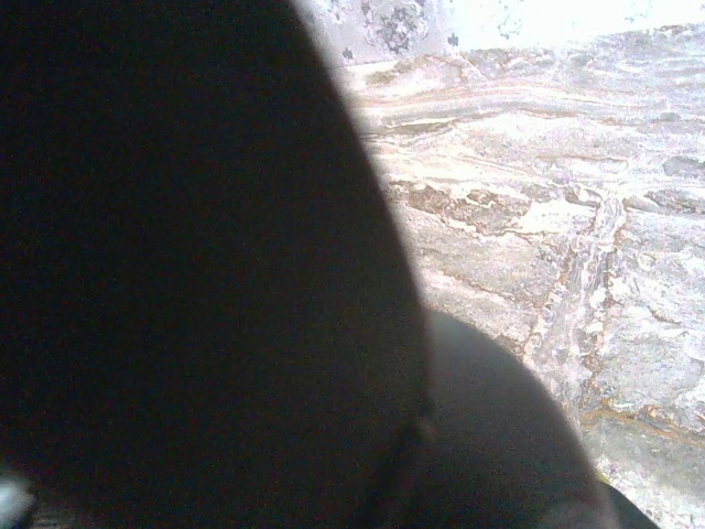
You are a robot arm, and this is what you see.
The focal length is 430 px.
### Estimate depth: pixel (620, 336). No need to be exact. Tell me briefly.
I'd say 27 cm.

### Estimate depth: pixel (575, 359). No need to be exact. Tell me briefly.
I'd say 27 cm.

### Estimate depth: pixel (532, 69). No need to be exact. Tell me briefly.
I'd say 42 cm.

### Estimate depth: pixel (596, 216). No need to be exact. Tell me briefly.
I'd say 32 cm.

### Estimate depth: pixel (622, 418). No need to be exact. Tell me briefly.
I'd say 24 cm.

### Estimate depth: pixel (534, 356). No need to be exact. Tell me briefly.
I'd say 27 cm.

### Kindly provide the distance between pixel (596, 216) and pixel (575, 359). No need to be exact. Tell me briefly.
Around 12 cm.

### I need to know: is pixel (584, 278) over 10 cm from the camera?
Yep.

